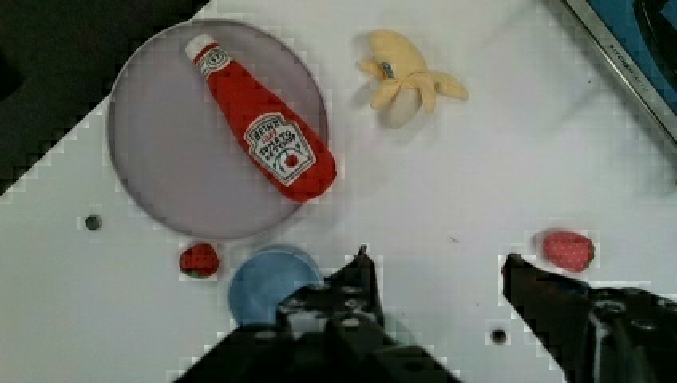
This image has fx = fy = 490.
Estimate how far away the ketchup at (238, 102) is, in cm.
54.7
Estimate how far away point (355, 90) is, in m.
0.576
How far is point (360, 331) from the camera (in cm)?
10.7
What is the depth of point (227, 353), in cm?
9.8
